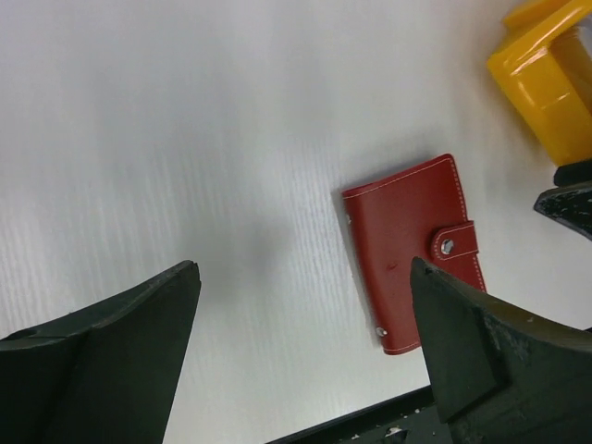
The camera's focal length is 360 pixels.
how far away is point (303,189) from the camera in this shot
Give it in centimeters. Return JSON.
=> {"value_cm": 21}
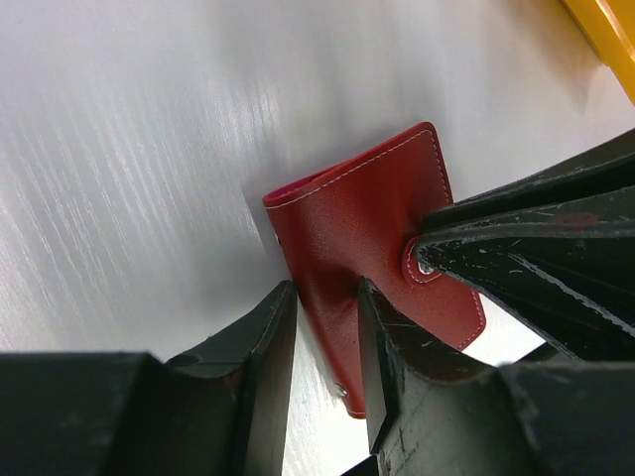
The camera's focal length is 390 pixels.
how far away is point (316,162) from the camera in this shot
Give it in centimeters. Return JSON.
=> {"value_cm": 15}
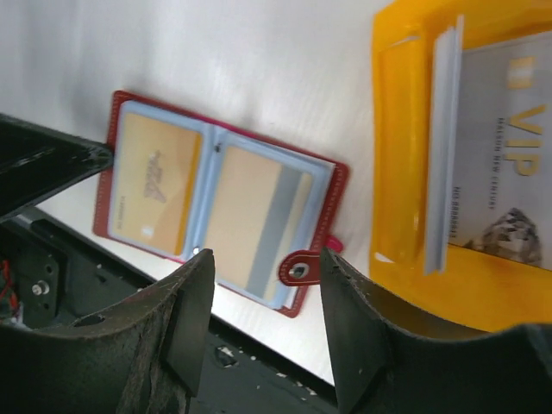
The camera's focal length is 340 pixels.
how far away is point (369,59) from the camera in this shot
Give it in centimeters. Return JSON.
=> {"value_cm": 17}
